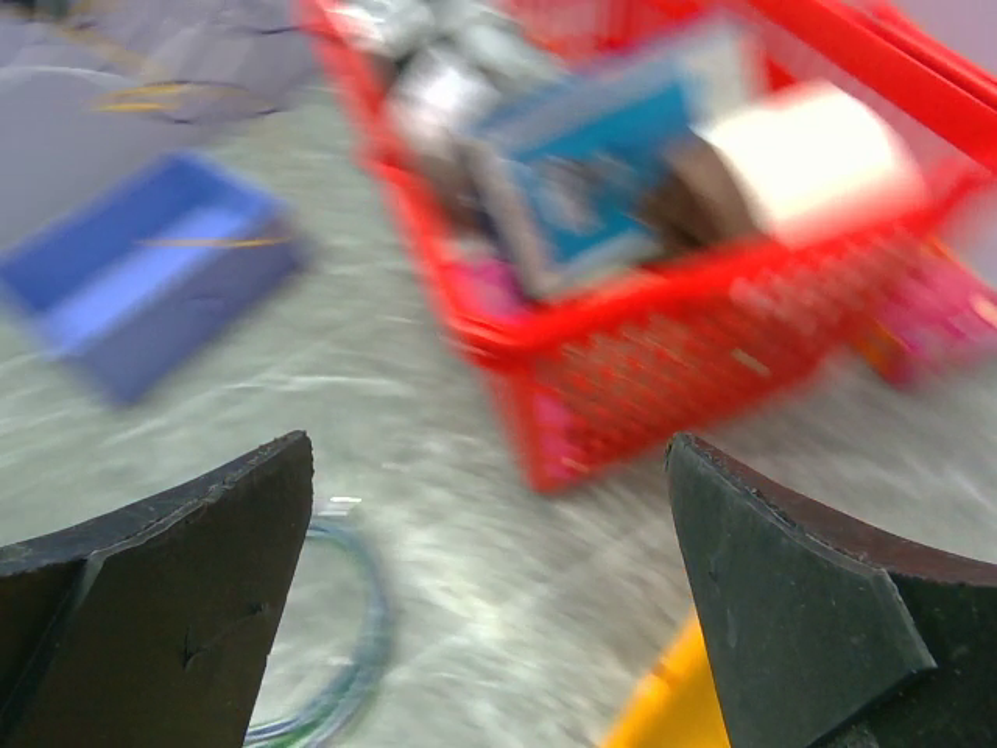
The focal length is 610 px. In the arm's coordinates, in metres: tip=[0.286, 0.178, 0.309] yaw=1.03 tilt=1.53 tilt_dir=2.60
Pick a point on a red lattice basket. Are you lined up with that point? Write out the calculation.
Red lattice basket: pixel (665, 351)
Spot straight below the gripper: (539, 686)
Offset right in the picture ≈ 0.076 m
Offset up in the picture ≈ 0.127 m
Picture right, in the arm's axes = (cos(yaw), sin(yaw)) = (cos(1.03), sin(1.03)) = (0.515, 0.857)
Picture up, in the arm's axes = (-sin(yaw), cos(yaw)) = (-0.857, 0.515)
Move = offset right × picture right + offset up × picture up = 0.076 × (0.515, 0.857) + 0.127 × (-0.857, 0.515) = (-0.070, 0.131) m
Goal = tip + move = (0.286, 0.178) + (-0.070, 0.131) = (0.216, 0.309) m
Distance to move = √((-0.070)² + 0.131²) = 0.149 m
Lined up (within 0.02 m)? 0.149 ≥ 0.02, so no
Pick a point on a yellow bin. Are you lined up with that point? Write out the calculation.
Yellow bin: pixel (690, 705)
Spot straight below the gripper: (539, 686)
Offset right in the picture ≈ 0.092 m
Offset up in the picture ≈ -0.013 m
Picture right, in the arm's axes = (cos(yaw), sin(yaw)) = (cos(1.03), sin(1.03)) = (0.515, 0.857)
Picture up, in the arm's axes = (-sin(yaw), cos(yaw)) = (-0.857, 0.515)
Move = offset right × picture right + offset up × picture up = 0.092 × (0.515, 0.857) + (-0.013) × (-0.857, 0.515) = (0.059, 0.072) m
Goal = tip + move = (0.286, 0.178) + (0.059, 0.072) = (0.345, 0.250) m
Distance to move = √(0.059² + 0.072²) = 0.093 m
Lined up (within 0.02 m)? 0.093 ≥ 0.02, so no
